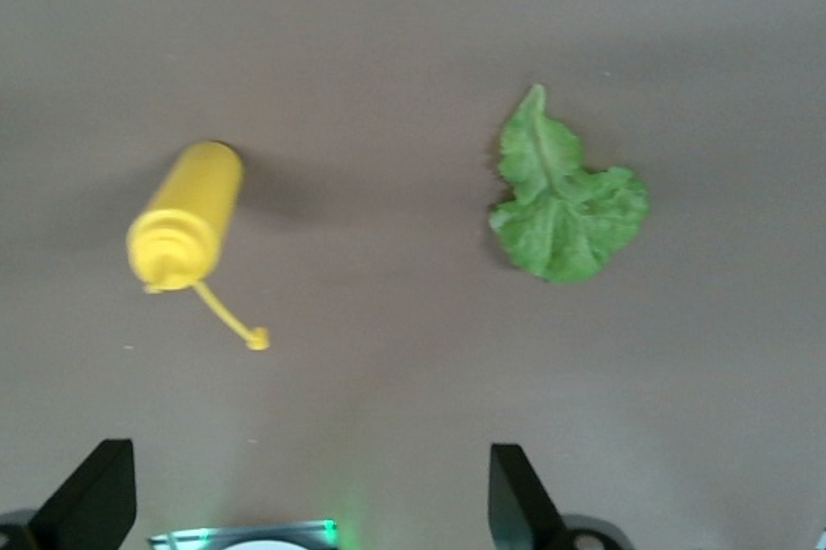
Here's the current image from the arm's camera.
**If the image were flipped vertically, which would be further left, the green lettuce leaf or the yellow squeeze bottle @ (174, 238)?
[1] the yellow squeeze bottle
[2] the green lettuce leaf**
[1] the yellow squeeze bottle

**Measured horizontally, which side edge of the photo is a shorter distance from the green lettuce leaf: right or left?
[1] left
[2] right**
[2] right

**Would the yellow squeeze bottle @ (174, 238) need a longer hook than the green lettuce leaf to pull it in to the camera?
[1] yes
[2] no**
[2] no

